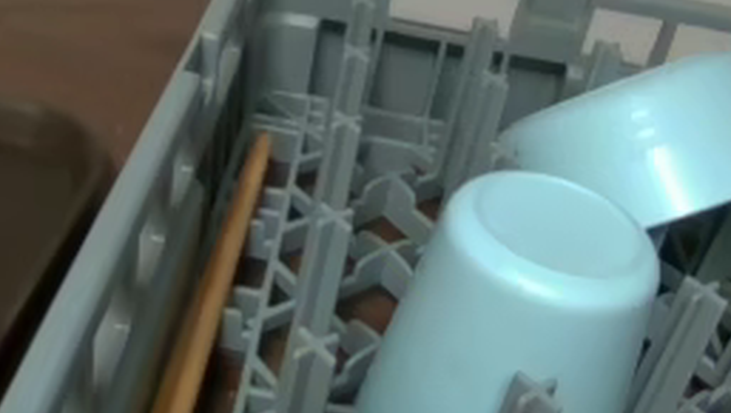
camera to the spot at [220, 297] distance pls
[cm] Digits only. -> 33.2
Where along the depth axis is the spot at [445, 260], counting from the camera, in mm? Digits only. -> 243
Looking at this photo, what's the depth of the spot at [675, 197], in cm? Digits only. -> 30.5
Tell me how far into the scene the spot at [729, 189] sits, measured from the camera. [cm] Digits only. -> 30.2
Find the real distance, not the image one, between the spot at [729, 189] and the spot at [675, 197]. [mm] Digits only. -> 16
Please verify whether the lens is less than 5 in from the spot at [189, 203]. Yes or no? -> No.
